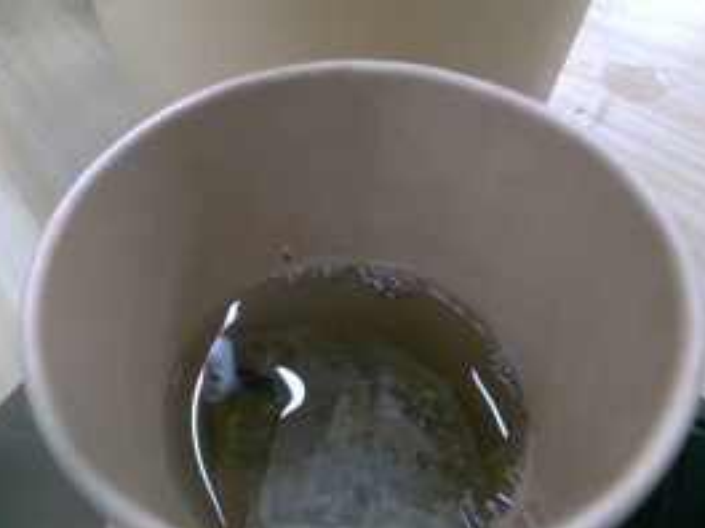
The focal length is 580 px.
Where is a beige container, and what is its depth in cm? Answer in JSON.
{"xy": [185, 44], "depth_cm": 13.4}
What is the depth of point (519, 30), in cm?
12.9
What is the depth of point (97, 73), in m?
0.238
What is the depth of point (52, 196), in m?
0.197
